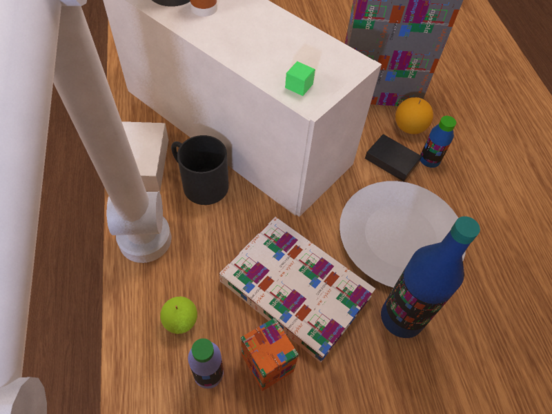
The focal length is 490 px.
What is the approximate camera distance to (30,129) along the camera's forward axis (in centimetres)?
38.8

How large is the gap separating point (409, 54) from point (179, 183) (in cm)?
54.0

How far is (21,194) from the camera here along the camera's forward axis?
0.380 metres

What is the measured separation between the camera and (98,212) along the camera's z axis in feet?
5.872

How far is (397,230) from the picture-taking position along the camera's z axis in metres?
0.939

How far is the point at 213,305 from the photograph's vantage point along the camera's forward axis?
0.842 meters

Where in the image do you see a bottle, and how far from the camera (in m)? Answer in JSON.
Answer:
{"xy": [438, 142], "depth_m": 0.970}

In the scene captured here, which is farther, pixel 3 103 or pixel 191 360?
pixel 191 360

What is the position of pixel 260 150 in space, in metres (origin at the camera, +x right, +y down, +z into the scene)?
(-0.028, -0.103, 0.882)

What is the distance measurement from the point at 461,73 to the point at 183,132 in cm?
69.4

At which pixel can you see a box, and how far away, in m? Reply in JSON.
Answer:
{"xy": [392, 157], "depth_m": 1.013}

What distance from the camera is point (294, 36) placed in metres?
0.838

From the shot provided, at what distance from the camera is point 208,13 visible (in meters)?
0.854

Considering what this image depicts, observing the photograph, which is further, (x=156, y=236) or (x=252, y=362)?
(x=156, y=236)

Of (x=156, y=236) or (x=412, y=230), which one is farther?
(x=412, y=230)

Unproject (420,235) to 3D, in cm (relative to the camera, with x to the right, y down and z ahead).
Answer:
(27.6, 5.5, 93.4)

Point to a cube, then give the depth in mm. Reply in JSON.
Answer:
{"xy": [299, 78], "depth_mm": 734}

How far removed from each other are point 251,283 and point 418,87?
0.586m

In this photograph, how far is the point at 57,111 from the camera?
2053mm

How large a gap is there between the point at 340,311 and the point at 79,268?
1.151 metres
